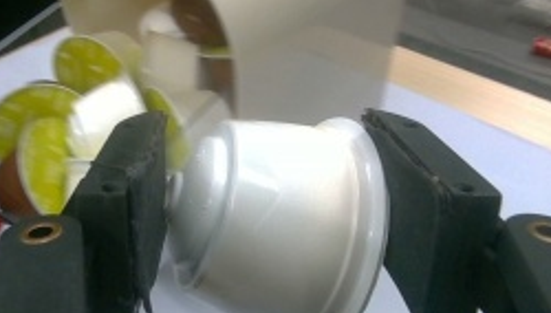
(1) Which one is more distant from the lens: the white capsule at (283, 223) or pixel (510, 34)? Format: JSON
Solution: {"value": "pixel (510, 34)"}
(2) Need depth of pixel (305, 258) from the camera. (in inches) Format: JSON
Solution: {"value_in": 3}
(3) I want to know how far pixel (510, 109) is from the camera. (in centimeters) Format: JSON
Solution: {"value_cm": 47}
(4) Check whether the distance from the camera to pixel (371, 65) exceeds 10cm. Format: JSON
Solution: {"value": true}
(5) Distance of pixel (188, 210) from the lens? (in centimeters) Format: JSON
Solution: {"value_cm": 9}
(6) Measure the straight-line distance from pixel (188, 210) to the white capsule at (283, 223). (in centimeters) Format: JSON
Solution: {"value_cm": 2}
